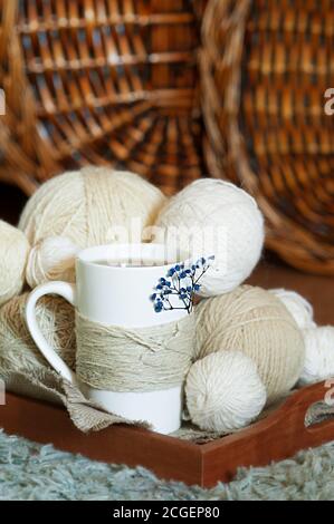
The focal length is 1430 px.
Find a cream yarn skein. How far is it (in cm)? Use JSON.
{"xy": [84, 216], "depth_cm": 119.6}
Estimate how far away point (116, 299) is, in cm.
106.5
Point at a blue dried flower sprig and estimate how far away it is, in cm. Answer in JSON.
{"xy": [180, 285], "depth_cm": 108.0}
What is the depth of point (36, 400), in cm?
111.2
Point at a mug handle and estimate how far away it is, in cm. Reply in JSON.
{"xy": [37, 331], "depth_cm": 112.1}
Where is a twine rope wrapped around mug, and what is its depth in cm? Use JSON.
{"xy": [134, 355], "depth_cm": 107.0}
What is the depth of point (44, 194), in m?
1.22
